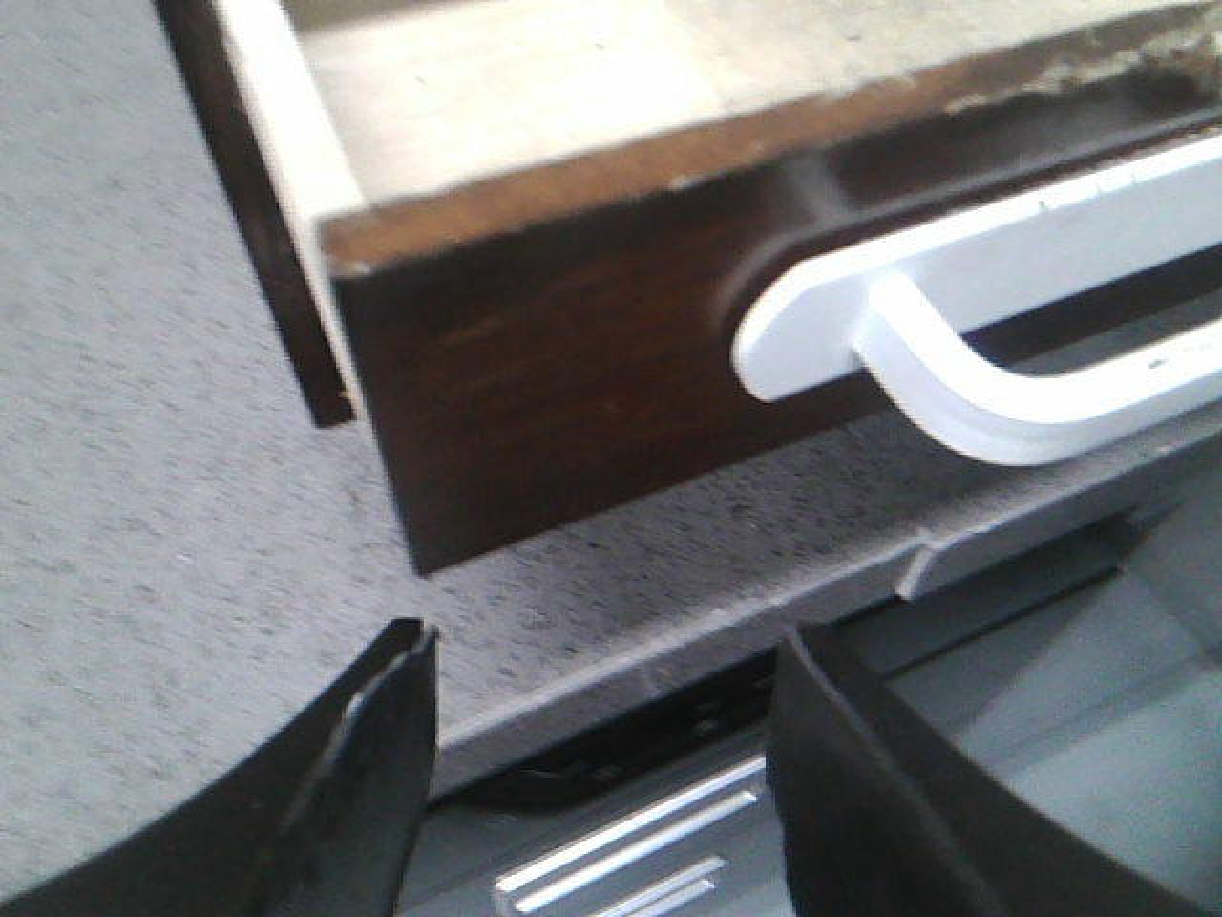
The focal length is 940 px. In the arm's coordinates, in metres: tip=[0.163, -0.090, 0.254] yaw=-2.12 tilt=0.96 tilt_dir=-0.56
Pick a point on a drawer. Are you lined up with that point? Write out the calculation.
Drawer: at (520, 214)
Spot straight below the gripper: (575, 889)
Error right in the image ≈ -0.013 m
Error up in the image ≈ 0.042 m
Image right, in the arm's axes = (cos(yaw), sin(yaw)) = (cos(-2.12), sin(-2.12)) = (-0.522, -0.853)
Image up, in the arm's axes = (-sin(yaw), cos(yaw)) = (0.853, -0.522)
Move = error right × image right + error up × image up = -0.013 × (-0.522, -0.853) + 0.042 × (0.853, -0.522) = (0.043, -0.011) m
Target = tip + move = (0.163, -0.090) + (0.043, -0.011) = (0.206, -0.101) m
Distance to move = √(0.043² + (-0.011)²) = 0.044 m
Lined up (within 0.02 m)? 0.044 ≥ 0.02, so no
